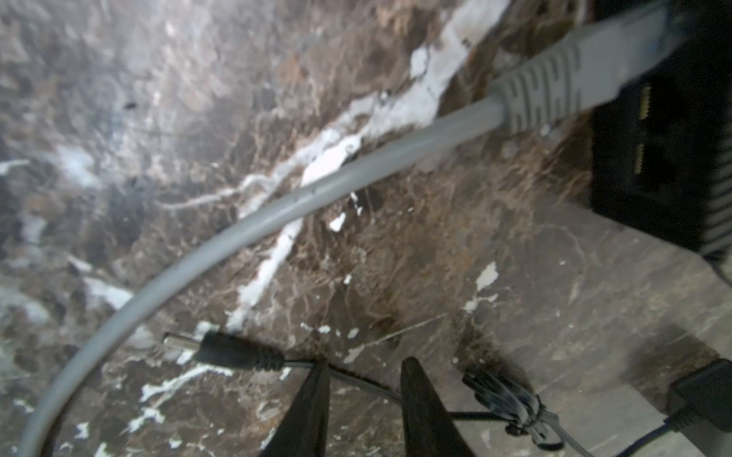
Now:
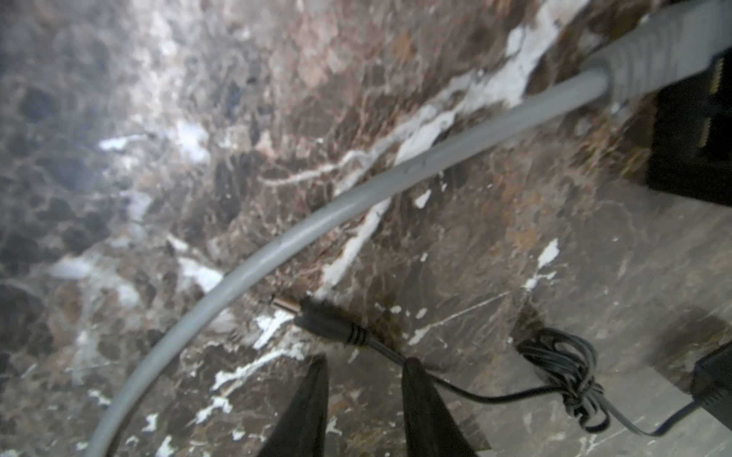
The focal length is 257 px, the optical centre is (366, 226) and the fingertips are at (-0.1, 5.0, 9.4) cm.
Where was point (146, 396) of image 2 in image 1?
[73, 406]
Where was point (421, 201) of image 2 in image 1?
[336, 224]
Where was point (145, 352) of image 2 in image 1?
[63, 365]
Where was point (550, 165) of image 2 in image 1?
[477, 188]
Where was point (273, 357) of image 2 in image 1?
[200, 372]
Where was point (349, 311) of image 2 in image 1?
[273, 330]
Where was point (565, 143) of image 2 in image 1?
[492, 166]
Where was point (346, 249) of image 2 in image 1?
[261, 271]
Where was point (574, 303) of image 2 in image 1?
[523, 325]
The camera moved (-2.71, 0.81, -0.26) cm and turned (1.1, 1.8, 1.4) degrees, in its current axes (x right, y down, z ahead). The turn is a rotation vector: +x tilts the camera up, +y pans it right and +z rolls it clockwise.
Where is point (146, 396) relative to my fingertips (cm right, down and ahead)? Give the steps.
Match in image 1: (73, 406)
Lens distortion: small
Without the rotation = (73, 406) rotated by (-1.1, -1.8, -1.4) degrees = (54, 428)
Parallax in x = 54 - 146 = -92 px
Pixels from centre = 54 - 366 = -312 px
Depth = (focal length · move right - pixels from centre · move ahead) / parallax = (257 · (-2.71) - (-312) · (-0.26)) / (-92) = (-696.47 - 81.12) / (-92) = -777.59 / (-92) = 8.5 cm
Right of the camera ≈ -7.3 cm
Down from the camera ≈ 5.3 cm
Offset = (right, down, depth) - fingertips = (-7.3, 5.3, 8.5) - (-0.1, 5.0, 9.4) = (-7.2, 0.3, -0.9) cm
If I closed now, would that point be between the fingertips? no
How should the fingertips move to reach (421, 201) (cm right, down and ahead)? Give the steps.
Match in image 1: (336, 224)
Lens distortion: small
Without the rotation = (336, 224) rotated by (-1.1, -1.8, -1.4) degrees = (328, 230)
Parallax in x = 328 - 421 = -93 px
Pixels from centre = 328 - 366 = -38 px
Depth = (focal length · move right - pixels from centre · move ahead) / parallax = (257 · (-2.71) - (-38) · (-0.26)) / (-93) = (-696.47 - 9.88) / (-93) = -706.35 / (-93) = 7.6 cm
Right of the camera = (x - centre x) · depth / focal length = (421 - 366) · 7.6 / 257 = 1.6 cm
Down from the camera = (y - centre y) · depth / focal length = (201 - 226) · 7.6 / 257 = -0.7 cm
Offset = (right, down, depth) - fingertips = (1.6, -0.7, 7.6) - (-0.1, 5.0, 9.4) = (1.7, -5.7, -1.8) cm
If I closed now, would that point be between the fingertips? no
